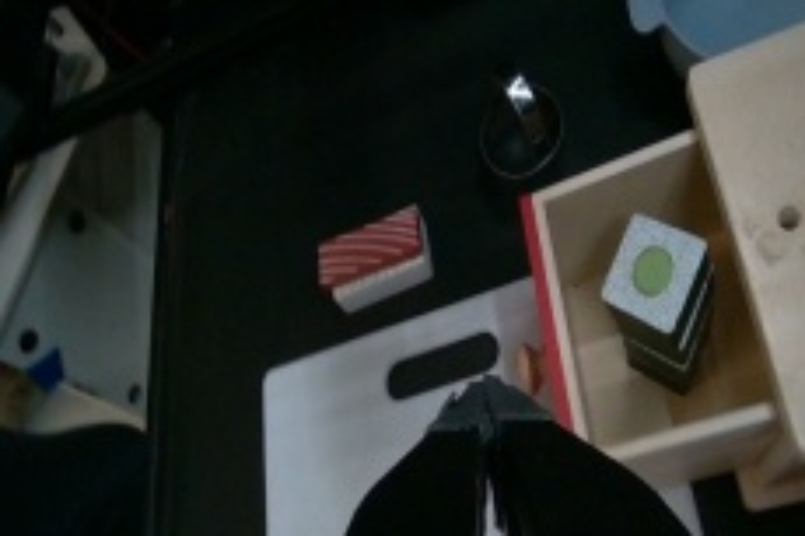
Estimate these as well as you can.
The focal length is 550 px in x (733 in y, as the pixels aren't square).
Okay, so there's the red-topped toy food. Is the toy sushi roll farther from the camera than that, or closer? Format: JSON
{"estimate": "closer"}
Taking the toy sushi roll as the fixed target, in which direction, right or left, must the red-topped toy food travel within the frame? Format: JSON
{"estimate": "right"}
